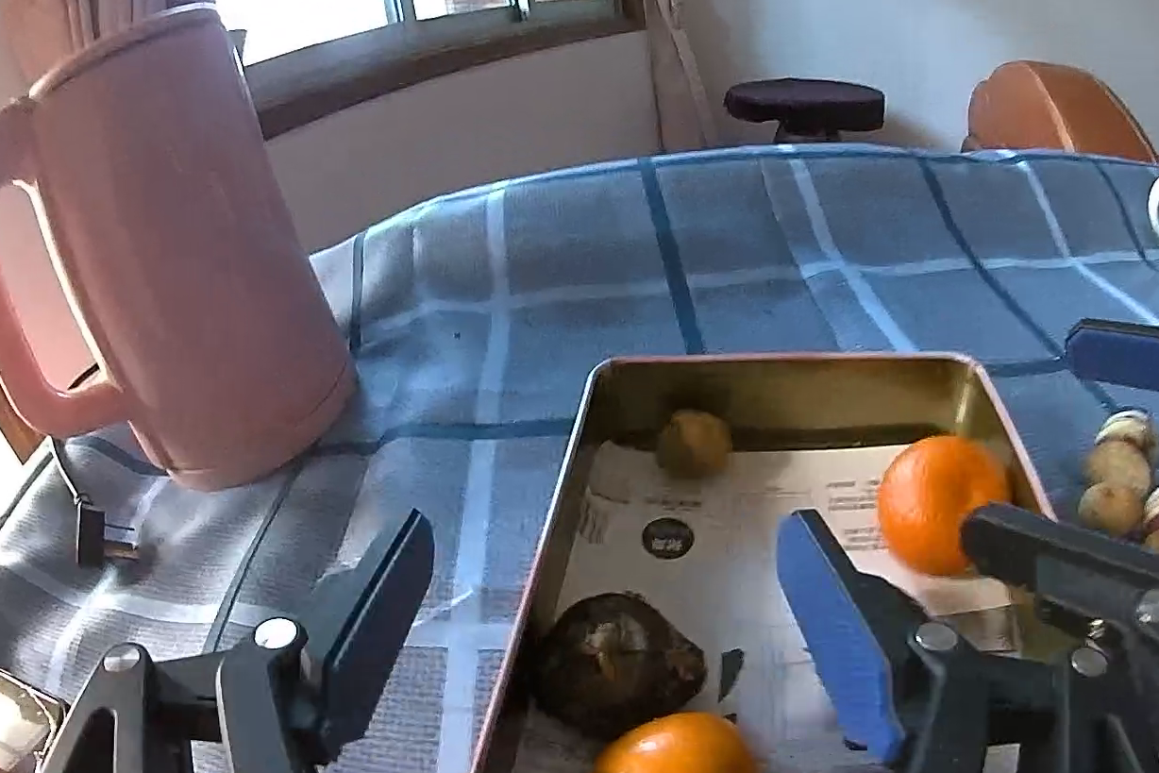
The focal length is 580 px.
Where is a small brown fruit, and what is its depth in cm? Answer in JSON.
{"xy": [697, 439], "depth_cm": 20.7}
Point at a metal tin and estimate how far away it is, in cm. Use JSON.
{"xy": [797, 400], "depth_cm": 21.6}
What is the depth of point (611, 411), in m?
0.23
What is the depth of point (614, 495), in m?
0.21
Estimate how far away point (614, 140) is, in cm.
204.9
